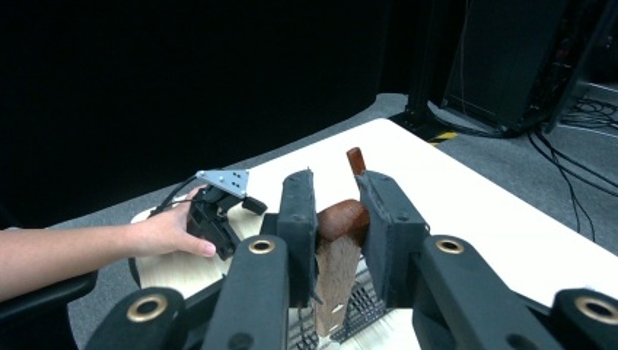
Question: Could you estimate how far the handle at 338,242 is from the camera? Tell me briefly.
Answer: 0.1 m, roughly.

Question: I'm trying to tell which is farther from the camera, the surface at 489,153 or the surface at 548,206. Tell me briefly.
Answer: That would be the surface at 489,153.

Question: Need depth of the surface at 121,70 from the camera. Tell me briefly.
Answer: I'd say 1.1 m.

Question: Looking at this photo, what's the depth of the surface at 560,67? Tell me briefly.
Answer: The camera is 1.6 m from the surface at 560,67.

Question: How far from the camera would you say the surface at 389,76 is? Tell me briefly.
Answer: The camera is 1.8 m from the surface at 389,76.

